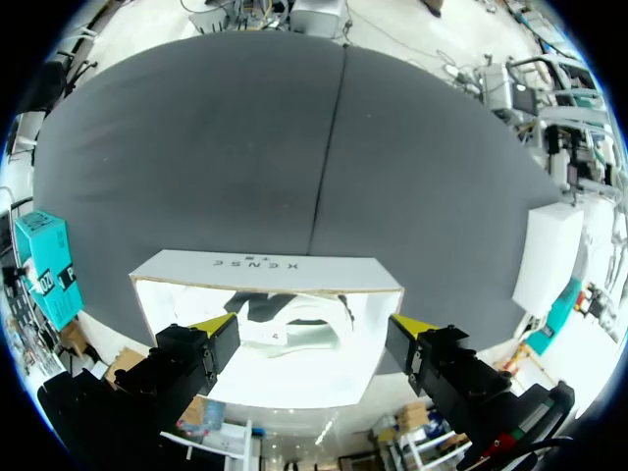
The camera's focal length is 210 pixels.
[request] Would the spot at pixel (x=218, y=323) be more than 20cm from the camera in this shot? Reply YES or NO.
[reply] NO
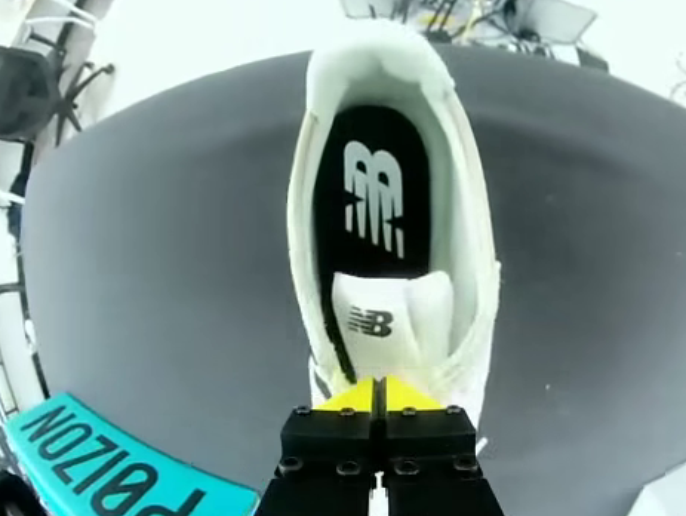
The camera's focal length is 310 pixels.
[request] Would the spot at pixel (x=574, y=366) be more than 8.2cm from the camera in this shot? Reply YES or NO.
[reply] YES
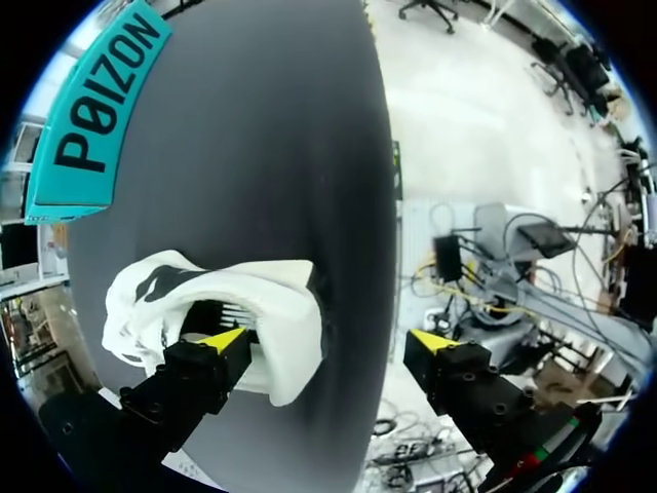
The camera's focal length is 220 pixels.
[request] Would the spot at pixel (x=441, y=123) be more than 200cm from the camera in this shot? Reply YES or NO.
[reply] NO
